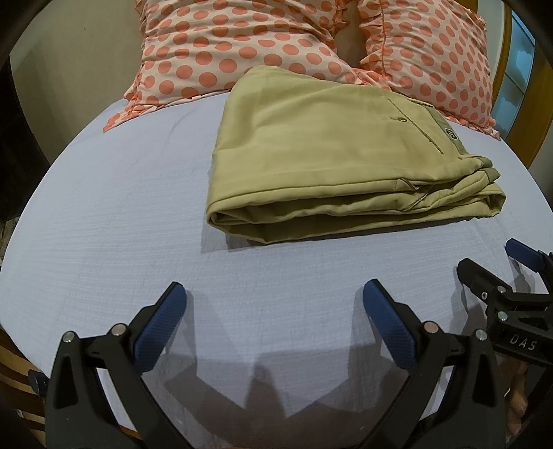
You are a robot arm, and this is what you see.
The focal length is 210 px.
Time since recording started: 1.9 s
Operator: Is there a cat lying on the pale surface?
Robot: No, there isn't.
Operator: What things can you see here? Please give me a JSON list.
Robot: ["folded olive-green cloth", "spotted cushions", "pale lilac-blue covered surface", "black gripper fingers", "part of a hand"]
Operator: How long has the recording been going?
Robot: 1.9 s
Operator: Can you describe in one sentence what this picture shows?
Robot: A gripper with dark, blue-edged fingers reaches over a pale lilac-blue surface where a folded olive-green cloth lies in front of cushions with an orange spotted pattern.
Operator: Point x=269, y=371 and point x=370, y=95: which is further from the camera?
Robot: point x=370, y=95
